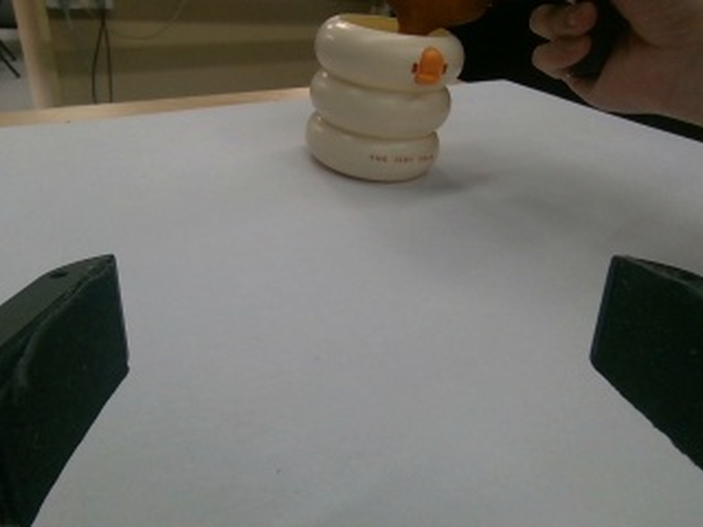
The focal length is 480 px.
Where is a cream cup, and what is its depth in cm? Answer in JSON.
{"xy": [383, 60], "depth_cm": 29.8}
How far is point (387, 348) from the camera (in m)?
0.209
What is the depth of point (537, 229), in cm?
31.6
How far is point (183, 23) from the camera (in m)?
1.484
